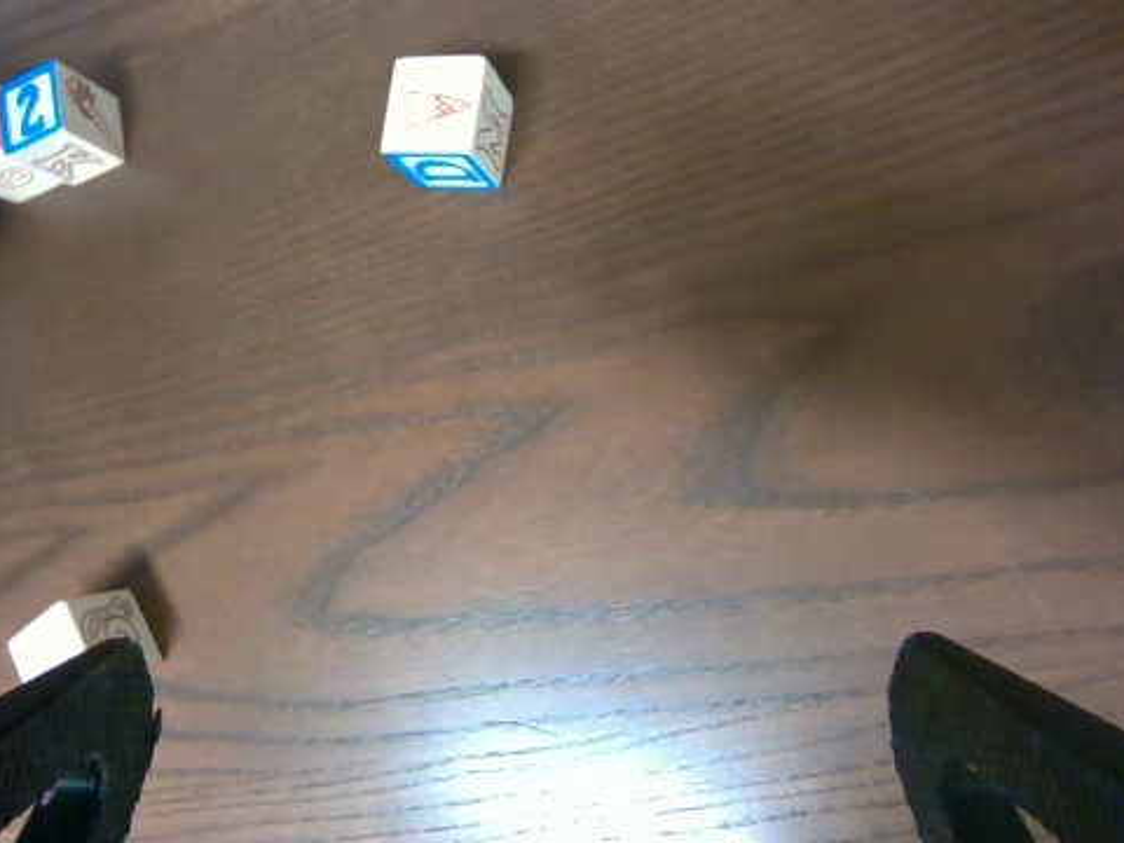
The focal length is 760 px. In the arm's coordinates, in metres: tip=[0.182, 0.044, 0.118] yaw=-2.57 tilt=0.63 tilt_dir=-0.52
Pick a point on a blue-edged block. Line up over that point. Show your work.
Blue-edged block: at (436, 172)
Going straight down, the gripper lands at: (658, 592)
Gap right in the picture ~ -0.064 m
Gap up in the picture ~ 0.128 m
Picture right, in the arm's axes = (cos(yaw), sin(yaw)) = (cos(-2.57), sin(-2.57)) = (-0.841, -0.541)
Picture up, in the arm's axes = (-sin(yaw), cos(yaw)) = (0.541, -0.841)
Move = gap right * picture right + gap up * picture up = -0.064 * (-0.841, -0.541) + 0.128 * (0.541, -0.841) = (0.123, -0.073) m
New position = tip + move = (0.182, 0.044) + (0.123, -0.073) = (0.305, -0.029) m
Length of the move = sqrt(0.123**2 + (-0.073)**2) = 0.143 m
Lined up to begin with (within 0.02 m)? 0.143 >= 0.02, so no
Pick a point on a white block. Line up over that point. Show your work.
White block: at (448, 125)
Going straight down, the gripper lands at: (658, 592)
Gap right in the picture ~ -0.055 m
Gap up in the picture ~ 0.135 m
Picture right, in the arm's axes = (cos(yaw), sin(yaw)) = (cos(-2.57), sin(-2.57)) = (-0.841, -0.541)
Picture up, in the arm's axes = (-sin(yaw), cos(yaw)) = (0.541, -0.841)
Move = gap right * picture right + gap up * picture up = -0.055 * (-0.841, -0.541) + 0.135 * (0.541, -0.841) = (0.119, -0.084) m
New position = tip + move = (0.182, 0.044) + (0.119, -0.084) = (0.301, -0.040) m
Length of the move = sqrt(0.119**2 + (-0.084)**2) = 0.146 m
Lined up to begin with (within 0.02 m)? 0.146 >= 0.02, so no
